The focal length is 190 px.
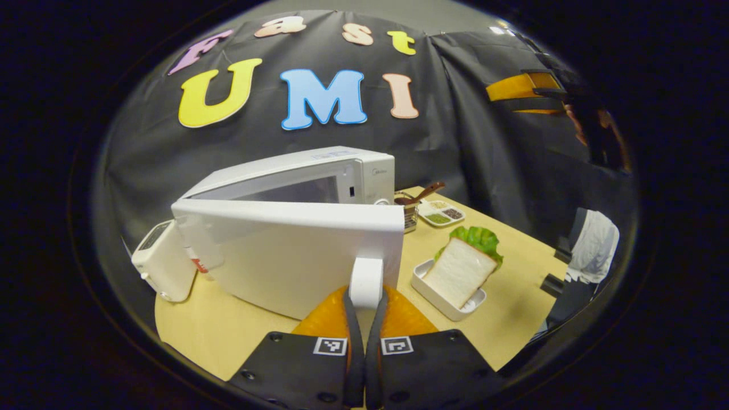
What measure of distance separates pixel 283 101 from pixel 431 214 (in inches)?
29.37

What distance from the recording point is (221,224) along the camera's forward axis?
137 mm

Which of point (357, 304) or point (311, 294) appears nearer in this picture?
point (357, 304)

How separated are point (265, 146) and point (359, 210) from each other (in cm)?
62.5

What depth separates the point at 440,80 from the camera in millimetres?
752

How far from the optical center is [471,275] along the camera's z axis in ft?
0.889

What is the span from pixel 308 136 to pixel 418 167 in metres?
0.581

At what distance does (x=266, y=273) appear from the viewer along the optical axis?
0.165m

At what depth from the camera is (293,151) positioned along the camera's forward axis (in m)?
0.642

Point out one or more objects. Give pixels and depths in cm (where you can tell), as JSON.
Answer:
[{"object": "white toaster", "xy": [162, 262]}, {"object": "wooden table", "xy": [228, 331]}, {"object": "white microwave", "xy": [319, 170], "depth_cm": 32.9}, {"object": "small white dish", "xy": [457, 310], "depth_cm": 23.5}]

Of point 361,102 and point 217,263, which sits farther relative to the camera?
point 361,102

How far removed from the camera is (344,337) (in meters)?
0.068

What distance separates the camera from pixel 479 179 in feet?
2.994

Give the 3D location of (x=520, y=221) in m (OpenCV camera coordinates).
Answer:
(0.955, 0.095, 0.814)

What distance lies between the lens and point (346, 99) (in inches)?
25.98

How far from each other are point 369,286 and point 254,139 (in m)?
0.676

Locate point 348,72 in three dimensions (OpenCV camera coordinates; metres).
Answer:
(-0.074, -0.696, 0.599)
